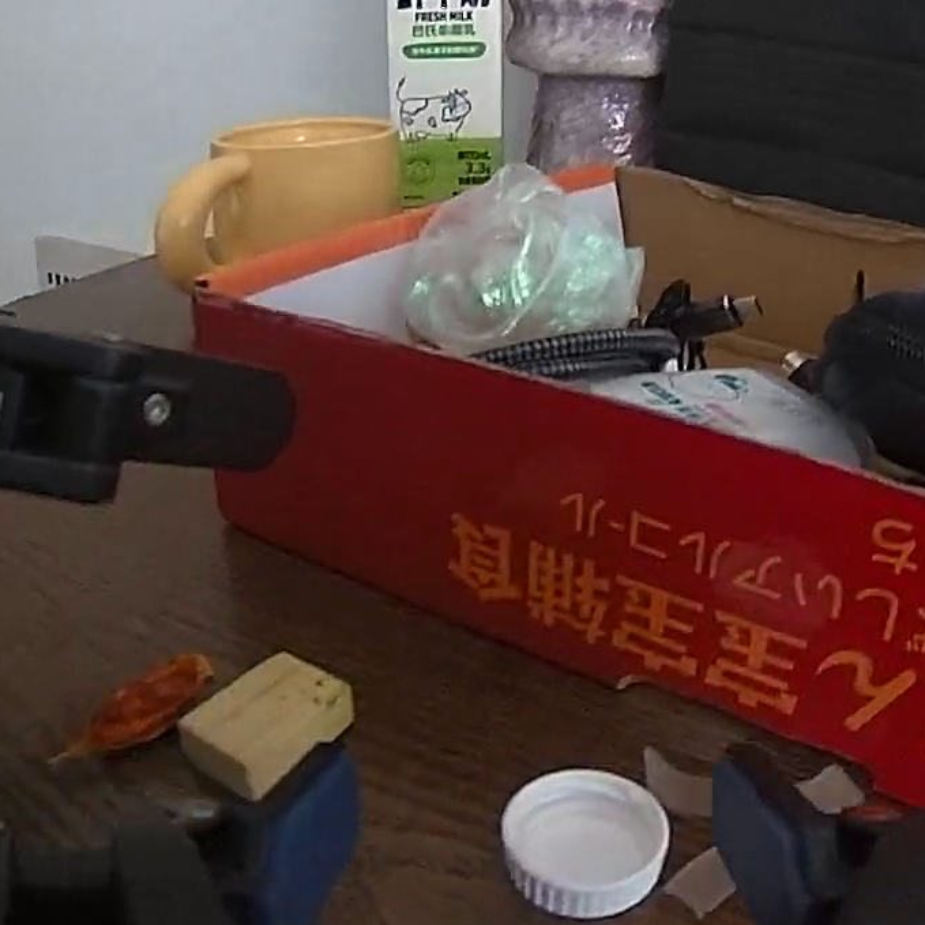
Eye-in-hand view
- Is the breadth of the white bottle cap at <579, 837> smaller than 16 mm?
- No
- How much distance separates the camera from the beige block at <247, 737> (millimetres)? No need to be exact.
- Estimated at 191 mm.
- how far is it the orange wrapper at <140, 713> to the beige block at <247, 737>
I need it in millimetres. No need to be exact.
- I'd say 28 mm.
